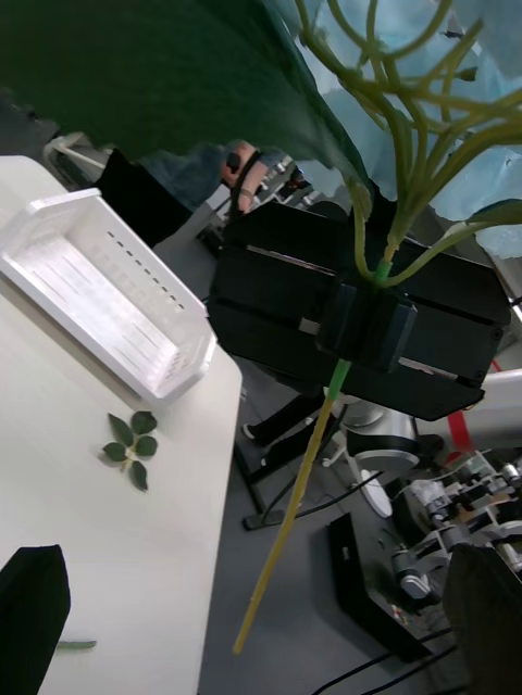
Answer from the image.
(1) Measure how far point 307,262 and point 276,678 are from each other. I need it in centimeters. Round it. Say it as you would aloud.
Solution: One hundred ninety-six centimetres
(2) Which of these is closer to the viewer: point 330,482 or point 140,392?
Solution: Point 140,392
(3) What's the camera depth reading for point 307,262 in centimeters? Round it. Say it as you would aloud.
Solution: Eighteen centimetres
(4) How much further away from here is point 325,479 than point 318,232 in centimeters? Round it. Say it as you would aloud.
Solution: Three hundred two centimetres
